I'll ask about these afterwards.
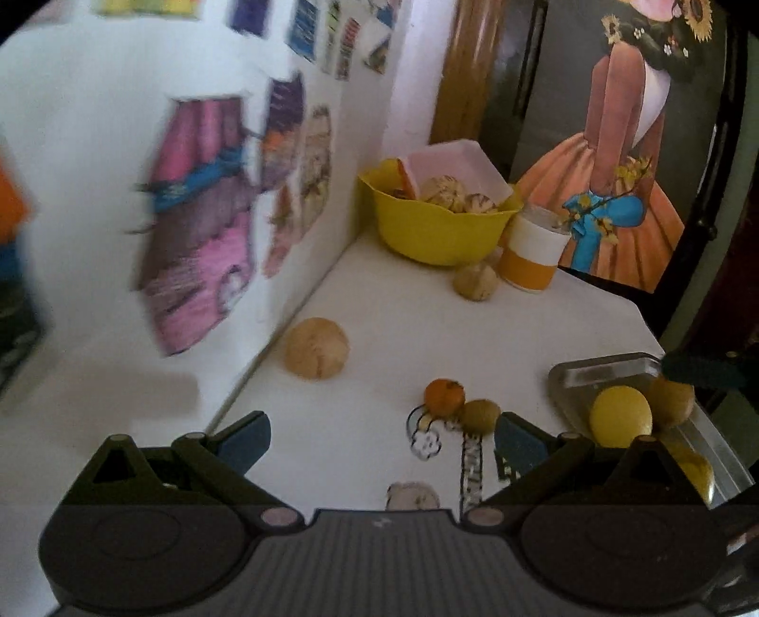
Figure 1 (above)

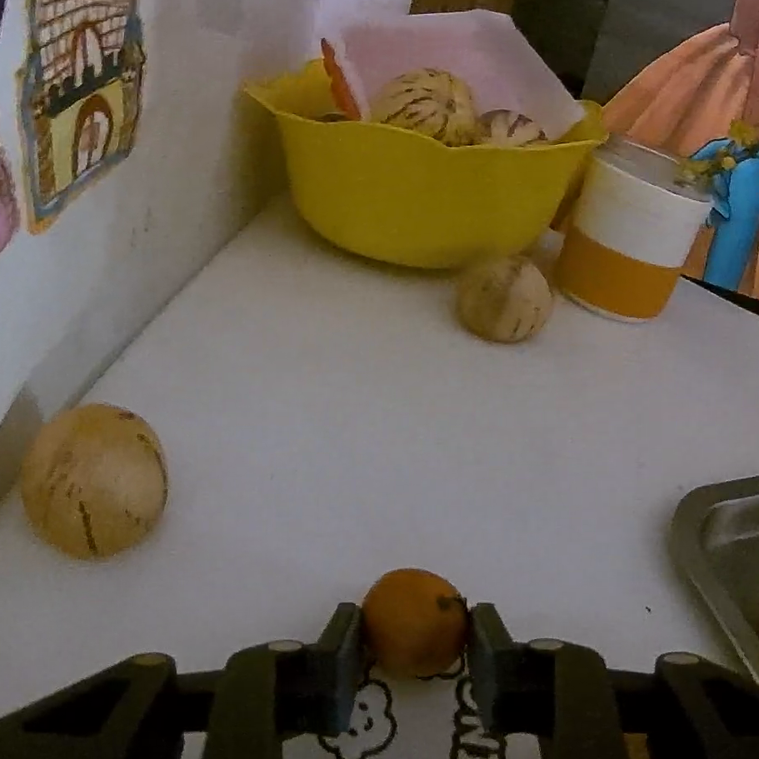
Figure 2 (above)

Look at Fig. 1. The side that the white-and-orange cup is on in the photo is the right.
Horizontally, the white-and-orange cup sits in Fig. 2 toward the right.
